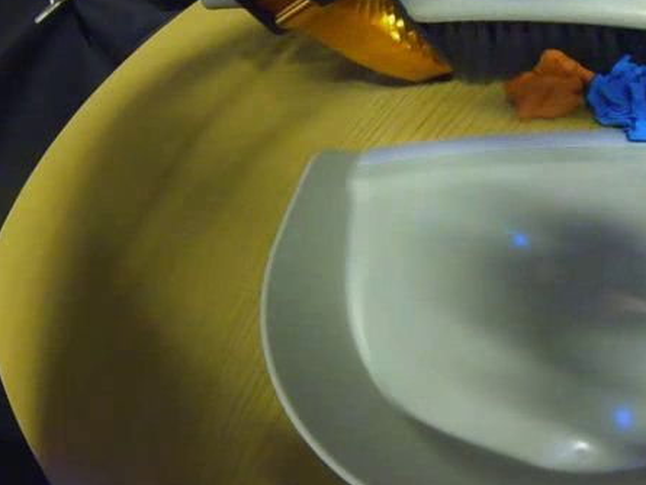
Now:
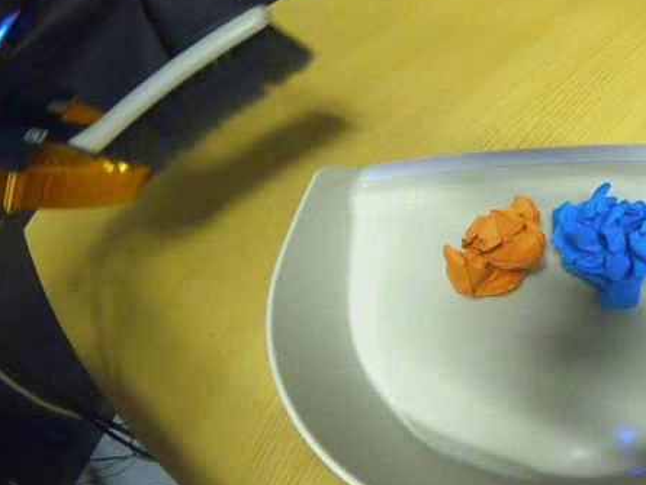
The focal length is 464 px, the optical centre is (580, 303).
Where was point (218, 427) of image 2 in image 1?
[214, 483]
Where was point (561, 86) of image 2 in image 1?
hidden
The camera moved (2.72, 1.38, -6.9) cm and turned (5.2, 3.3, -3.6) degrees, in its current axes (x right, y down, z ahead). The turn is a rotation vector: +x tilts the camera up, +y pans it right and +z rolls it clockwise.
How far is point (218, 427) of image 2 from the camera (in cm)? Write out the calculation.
In image 1: (214, 483)
Lens distortion: too large to triangulate
Estimated depth ~ 19.6 cm
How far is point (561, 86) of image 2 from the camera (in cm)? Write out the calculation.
In image 1: hidden, so can't triangulate
Estimated depth ~ 31.2 cm
